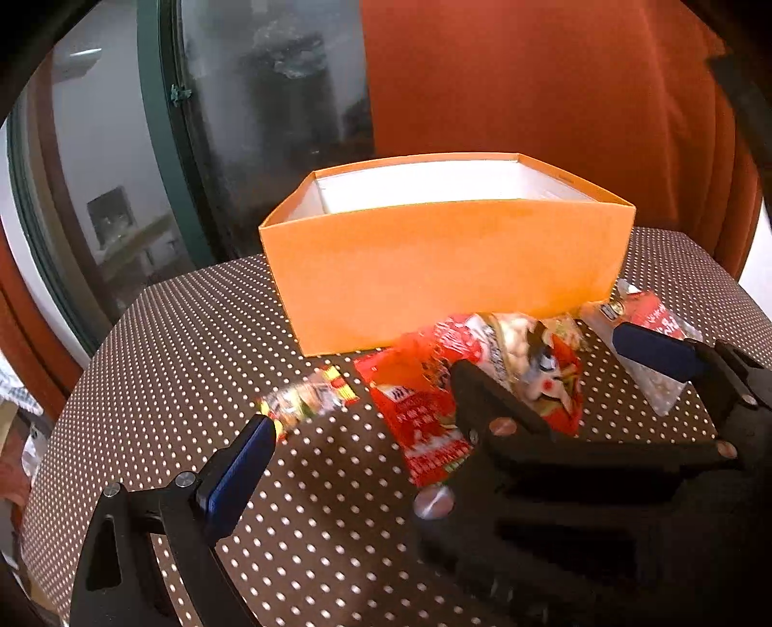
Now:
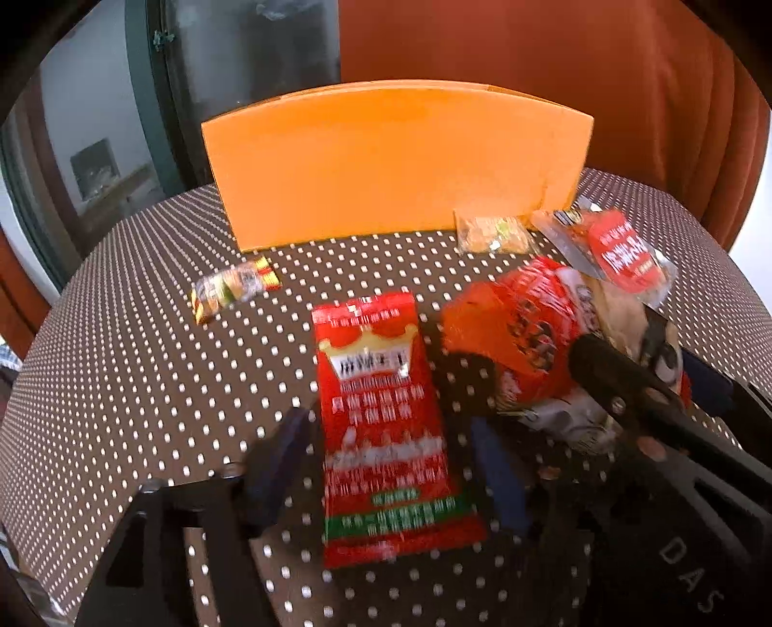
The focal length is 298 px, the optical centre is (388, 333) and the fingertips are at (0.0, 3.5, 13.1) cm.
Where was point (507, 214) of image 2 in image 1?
[559, 310]
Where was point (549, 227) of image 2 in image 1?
[595, 320]
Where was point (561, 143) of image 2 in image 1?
[608, 238]
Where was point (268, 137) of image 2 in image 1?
[335, 249]
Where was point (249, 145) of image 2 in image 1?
[313, 255]
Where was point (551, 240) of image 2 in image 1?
[599, 336]
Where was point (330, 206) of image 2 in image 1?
[397, 314]
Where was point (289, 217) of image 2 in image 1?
[355, 325]
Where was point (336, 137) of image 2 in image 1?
[406, 251]
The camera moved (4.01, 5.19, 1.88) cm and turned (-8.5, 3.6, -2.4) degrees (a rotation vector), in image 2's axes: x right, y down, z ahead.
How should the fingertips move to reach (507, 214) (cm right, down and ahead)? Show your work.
Same point in image 1: (559, 310)
Lens distortion: too large to triangulate
Depth by eye: about 23.7 cm
Right of the camera: about 10.7 cm
Down from the camera: about -10.8 cm
Offset = (right, down, depth) - fingertips = (10.7, -10.8, 23.7) - (0.0, 3.5, 13.1) = (10.7, -14.3, 10.6) cm
Between the fingers? no
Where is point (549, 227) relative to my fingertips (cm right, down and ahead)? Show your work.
Same point in image 1: (595, 320)
Lens distortion: too large to triangulate
Depth by eye: about 20.5 cm
Right of the camera: about 13.1 cm
Down from the camera: about -8.7 cm
Offset = (right, down, depth) - fingertips = (13.1, -8.7, 20.5) - (0.0, 3.5, 13.1) = (13.1, -12.2, 7.4) cm
Between the fingers? no
